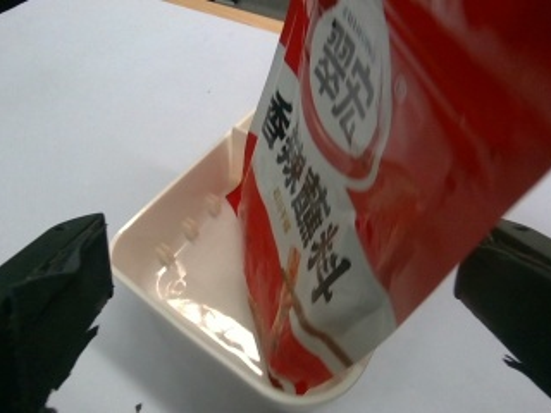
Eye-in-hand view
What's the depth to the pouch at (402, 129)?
0.095 metres
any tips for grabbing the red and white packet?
grip gently, avoid puncturing it
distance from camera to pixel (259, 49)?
0.421 metres
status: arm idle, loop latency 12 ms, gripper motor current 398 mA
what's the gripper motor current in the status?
The gripper motor current is 398 mA.
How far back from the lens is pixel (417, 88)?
0.087 metres
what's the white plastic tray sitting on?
a white tabletop
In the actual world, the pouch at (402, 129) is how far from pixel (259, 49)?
0.366 metres
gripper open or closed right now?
The gripper is open, with its two black fingers wide apart.
